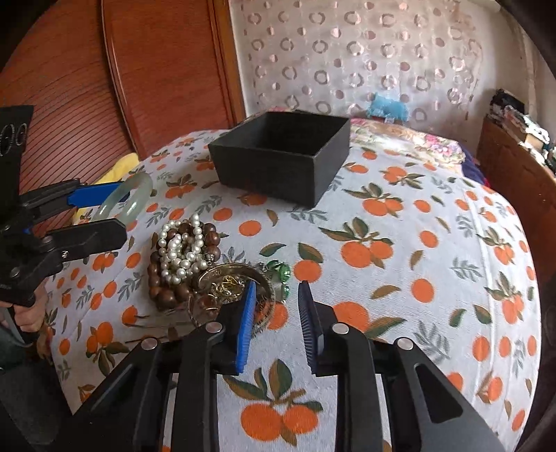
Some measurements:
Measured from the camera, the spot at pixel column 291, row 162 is 7.1 in away.
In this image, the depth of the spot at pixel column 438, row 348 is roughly 4.0 in.
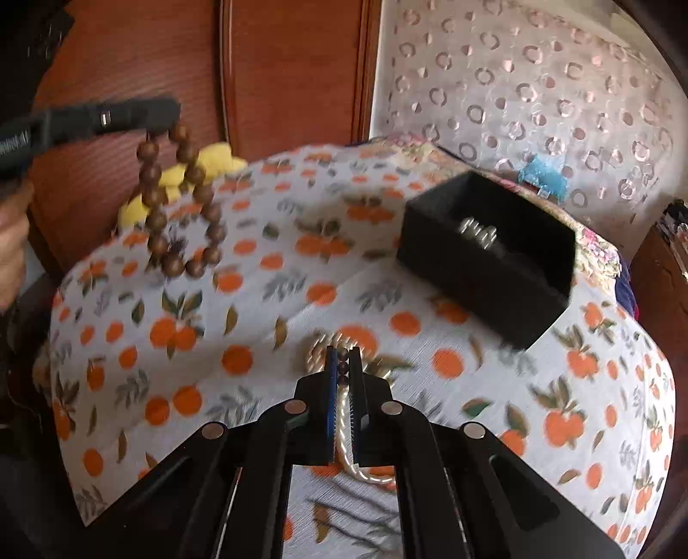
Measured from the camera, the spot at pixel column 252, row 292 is 7.4 in away.
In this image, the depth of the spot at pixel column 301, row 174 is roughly 12.6 in.
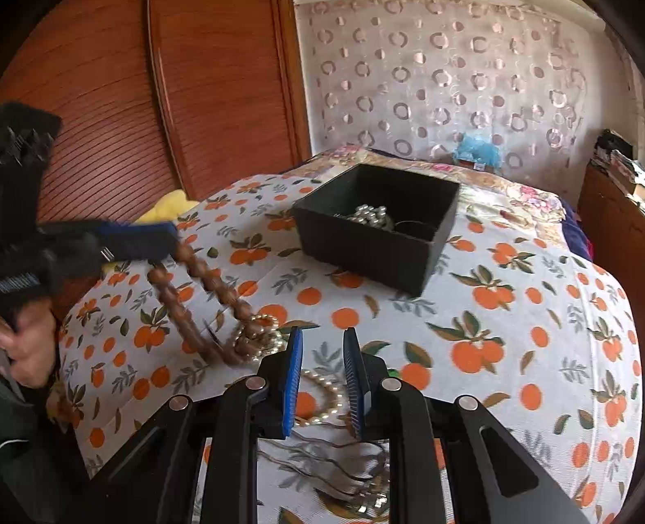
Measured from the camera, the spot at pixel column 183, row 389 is 6.1 in away.
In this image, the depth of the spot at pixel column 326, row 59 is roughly 65.9 in.
